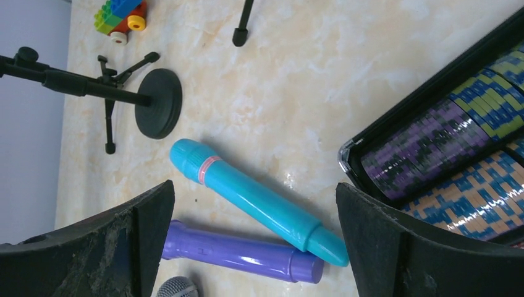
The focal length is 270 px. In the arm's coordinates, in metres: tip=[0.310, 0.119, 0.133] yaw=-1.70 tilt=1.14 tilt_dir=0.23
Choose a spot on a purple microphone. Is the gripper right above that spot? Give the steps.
Purple microphone: at (272, 260)
Spot straight below the gripper: (337, 188)
Offset right in the image ≈ -0.056 m
Offset up in the image ≈ -0.066 m
Image right, in the arm's axes = (cos(yaw), sin(yaw)) = (cos(-1.70), sin(-1.70)) = (-0.129, -0.992)
Image up, in the arm's axes = (-sin(yaw), cos(yaw)) = (0.992, -0.129)
Move = offset right × image right + offset up × image up = -0.056 × (-0.129, -0.992) + (-0.066) × (0.992, -0.129) = (-0.058, 0.064) m
Target = tip + move = (0.310, 0.119) + (-0.058, 0.064) = (0.252, 0.183) m
Distance to move = √((-0.058)² + 0.064²) = 0.086 m
Lined up (within 0.02 m)? 0.086 ≥ 0.02, so no
